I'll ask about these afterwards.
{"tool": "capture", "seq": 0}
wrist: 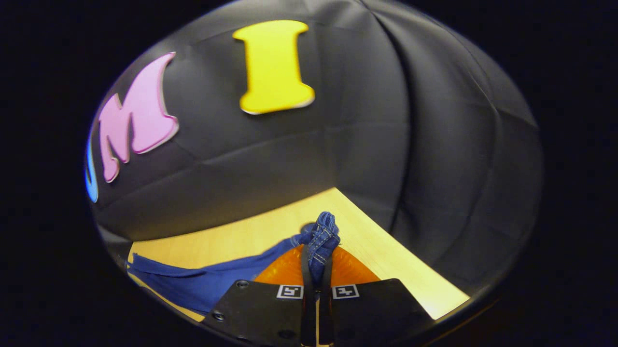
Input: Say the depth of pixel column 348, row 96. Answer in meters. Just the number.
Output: 0.277
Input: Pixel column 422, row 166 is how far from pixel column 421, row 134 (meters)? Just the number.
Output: 0.112
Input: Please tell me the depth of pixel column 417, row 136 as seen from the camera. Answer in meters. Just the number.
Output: 0.368
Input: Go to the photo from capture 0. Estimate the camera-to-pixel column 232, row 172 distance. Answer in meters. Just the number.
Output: 0.280
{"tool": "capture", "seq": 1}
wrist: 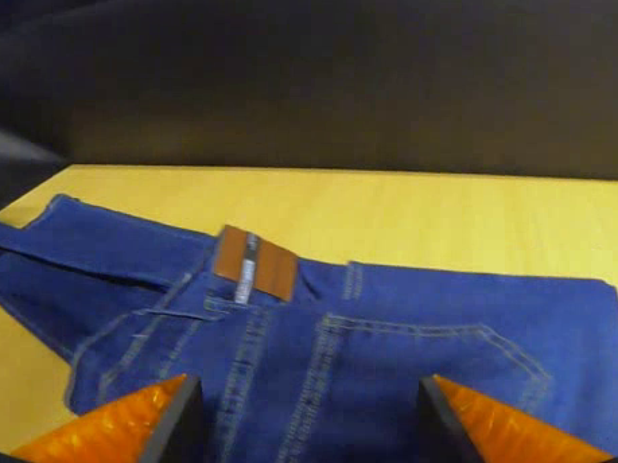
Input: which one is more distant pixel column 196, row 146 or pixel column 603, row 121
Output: pixel column 196, row 146
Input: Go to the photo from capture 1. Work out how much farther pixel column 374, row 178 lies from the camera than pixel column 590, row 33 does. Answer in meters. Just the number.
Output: 0.210
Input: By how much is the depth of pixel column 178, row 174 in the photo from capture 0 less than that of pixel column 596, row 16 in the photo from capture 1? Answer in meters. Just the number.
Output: 0.053
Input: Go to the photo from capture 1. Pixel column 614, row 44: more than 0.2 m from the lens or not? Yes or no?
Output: yes
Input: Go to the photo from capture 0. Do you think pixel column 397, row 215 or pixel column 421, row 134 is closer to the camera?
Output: pixel column 421, row 134
